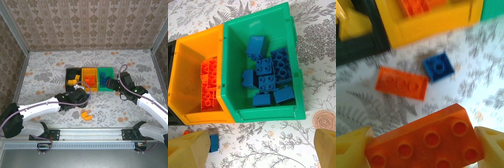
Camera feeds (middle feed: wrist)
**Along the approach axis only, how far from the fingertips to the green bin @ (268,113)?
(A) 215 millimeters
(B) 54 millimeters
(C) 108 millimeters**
(C) 108 millimeters

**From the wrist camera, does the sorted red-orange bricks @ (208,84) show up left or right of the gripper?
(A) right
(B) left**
(B) left

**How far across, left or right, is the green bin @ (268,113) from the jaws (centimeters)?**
right 1.2 centimeters

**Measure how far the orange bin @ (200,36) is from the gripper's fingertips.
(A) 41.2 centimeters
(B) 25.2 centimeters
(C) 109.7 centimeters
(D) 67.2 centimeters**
(B) 25.2 centimeters

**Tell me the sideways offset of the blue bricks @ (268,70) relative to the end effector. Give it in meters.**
right 0.015 meters

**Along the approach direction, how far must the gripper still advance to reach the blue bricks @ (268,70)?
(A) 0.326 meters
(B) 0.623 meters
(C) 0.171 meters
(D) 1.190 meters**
(C) 0.171 meters

